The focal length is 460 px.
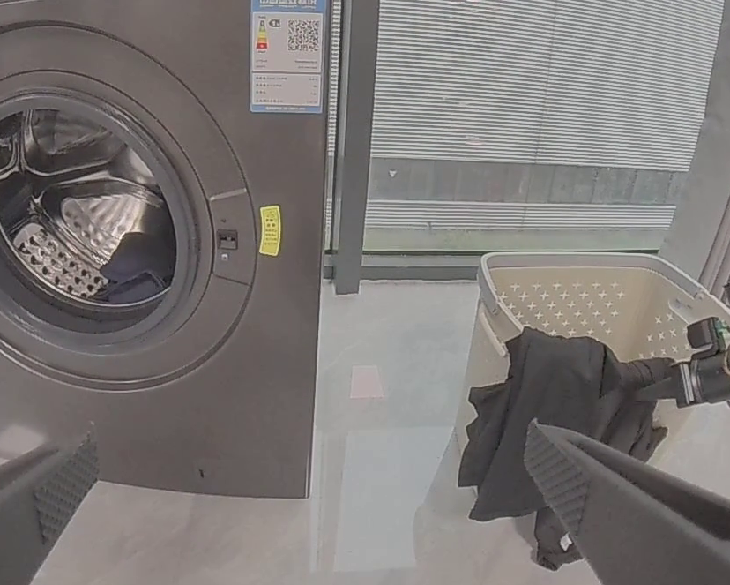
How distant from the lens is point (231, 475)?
0.67 m

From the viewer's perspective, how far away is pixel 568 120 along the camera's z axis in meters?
1.21

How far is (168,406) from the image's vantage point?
0.58m

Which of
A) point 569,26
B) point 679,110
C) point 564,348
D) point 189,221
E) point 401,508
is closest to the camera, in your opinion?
point 189,221

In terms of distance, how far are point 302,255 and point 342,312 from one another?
72.5 cm

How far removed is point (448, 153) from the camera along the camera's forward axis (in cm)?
123.2

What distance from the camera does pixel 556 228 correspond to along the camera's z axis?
1.42 meters

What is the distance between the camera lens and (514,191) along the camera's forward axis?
1.32m

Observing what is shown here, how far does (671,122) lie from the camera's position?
125.0cm

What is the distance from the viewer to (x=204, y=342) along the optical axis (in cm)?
52.9

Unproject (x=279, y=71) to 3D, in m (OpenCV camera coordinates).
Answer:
(-0.074, -0.196, 0.372)

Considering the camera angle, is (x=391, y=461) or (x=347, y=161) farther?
(x=347, y=161)

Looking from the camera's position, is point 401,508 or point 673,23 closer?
point 401,508

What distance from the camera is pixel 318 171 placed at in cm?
42.8

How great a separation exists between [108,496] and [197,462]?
188mm

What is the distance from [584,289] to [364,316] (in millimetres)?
561

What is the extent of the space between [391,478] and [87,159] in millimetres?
757

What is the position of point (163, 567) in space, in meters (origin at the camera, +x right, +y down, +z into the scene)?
(-0.275, 0.411, 0.587)

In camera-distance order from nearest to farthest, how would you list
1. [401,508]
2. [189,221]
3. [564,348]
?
[189,221], [564,348], [401,508]

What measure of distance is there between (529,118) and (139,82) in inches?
43.68

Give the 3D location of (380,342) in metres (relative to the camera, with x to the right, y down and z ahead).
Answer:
(0.037, 0.120, 1.102)

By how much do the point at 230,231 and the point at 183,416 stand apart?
0.29 metres

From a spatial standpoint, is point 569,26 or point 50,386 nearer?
point 50,386
